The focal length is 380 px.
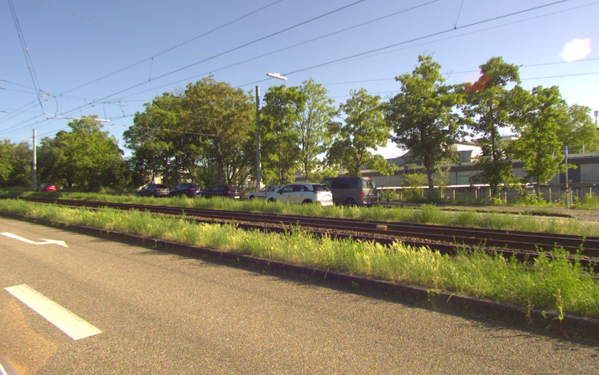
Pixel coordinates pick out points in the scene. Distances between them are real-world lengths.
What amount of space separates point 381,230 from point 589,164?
3804cm

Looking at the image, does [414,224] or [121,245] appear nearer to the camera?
[121,245]

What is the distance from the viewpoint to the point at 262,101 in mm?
36785

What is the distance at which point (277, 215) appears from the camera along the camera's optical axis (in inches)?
674

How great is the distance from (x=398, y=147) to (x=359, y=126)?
872 centimetres

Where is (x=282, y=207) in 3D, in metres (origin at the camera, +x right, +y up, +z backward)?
(-0.77, -0.87, -17.44)

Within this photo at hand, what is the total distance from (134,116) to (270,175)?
18.4 metres

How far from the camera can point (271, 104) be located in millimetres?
37069

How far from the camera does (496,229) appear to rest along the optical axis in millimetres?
11031

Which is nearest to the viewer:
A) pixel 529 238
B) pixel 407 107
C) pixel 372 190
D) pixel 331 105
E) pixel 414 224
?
pixel 529 238

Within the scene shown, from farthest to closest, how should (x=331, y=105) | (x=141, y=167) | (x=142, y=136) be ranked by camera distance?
(x=141, y=167)
(x=142, y=136)
(x=331, y=105)

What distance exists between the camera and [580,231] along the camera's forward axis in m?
10.4

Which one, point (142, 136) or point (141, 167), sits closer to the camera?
point (142, 136)

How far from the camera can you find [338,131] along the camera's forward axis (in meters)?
35.7

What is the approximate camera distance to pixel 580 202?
24.2 m

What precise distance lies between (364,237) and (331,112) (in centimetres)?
2752

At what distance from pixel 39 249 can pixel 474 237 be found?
35.3 feet

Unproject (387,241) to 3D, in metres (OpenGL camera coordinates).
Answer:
(2.13, -1.27, -9.17)

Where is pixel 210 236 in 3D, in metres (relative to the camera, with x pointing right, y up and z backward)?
(-1.95, -1.05, -8.36)

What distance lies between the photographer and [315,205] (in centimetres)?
1623

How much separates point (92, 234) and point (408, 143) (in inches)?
832

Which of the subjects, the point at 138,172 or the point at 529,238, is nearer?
the point at 529,238

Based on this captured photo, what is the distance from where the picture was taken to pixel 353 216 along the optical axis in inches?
582
